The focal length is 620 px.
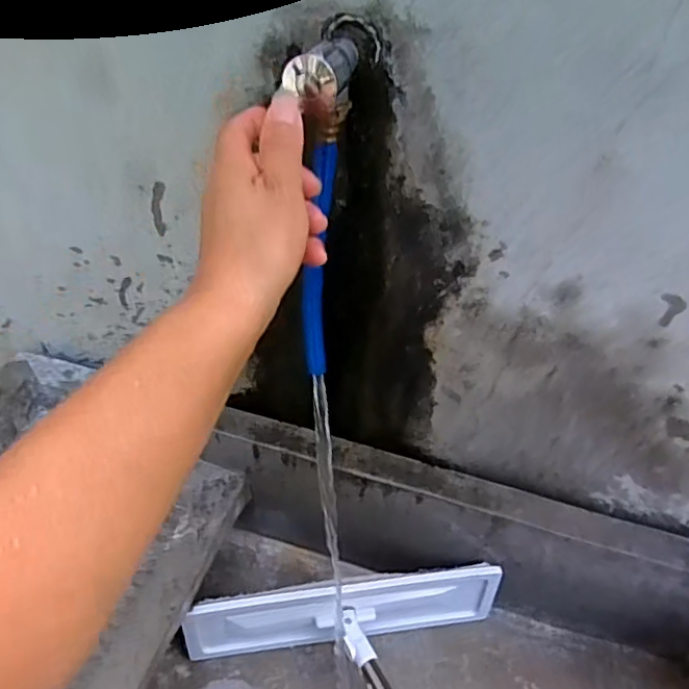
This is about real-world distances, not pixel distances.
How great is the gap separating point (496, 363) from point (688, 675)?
0.452 meters

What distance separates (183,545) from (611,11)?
0.574m

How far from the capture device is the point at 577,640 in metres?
0.715

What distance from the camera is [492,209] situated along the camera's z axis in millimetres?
452

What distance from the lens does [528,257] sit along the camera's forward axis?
18.56 inches

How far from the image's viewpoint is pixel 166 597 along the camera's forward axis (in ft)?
1.929

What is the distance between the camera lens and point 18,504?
23.3 centimetres

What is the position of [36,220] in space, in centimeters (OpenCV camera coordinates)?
(-28.9, -11.7, 58.0)

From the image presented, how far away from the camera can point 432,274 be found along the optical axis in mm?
507

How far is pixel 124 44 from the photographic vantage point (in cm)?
44.4

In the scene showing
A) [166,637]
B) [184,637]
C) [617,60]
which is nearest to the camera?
[617,60]

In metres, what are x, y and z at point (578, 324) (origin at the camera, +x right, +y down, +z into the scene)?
(0.189, -0.016, 0.499)

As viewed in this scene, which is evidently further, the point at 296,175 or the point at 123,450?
the point at 296,175

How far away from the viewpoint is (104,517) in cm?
24.8

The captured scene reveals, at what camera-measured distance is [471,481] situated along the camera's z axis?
638 millimetres

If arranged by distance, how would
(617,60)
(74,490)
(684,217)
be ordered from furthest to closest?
(684,217) > (617,60) > (74,490)

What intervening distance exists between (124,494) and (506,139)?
324mm

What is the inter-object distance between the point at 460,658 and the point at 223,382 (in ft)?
1.803

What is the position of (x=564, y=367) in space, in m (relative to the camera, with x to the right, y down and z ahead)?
(0.190, 0.020, 0.534)

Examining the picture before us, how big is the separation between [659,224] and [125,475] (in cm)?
37.7

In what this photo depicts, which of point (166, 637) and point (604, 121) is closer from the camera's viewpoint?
point (604, 121)

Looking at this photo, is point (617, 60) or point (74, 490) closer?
point (74, 490)

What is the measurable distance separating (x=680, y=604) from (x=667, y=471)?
0.498 feet
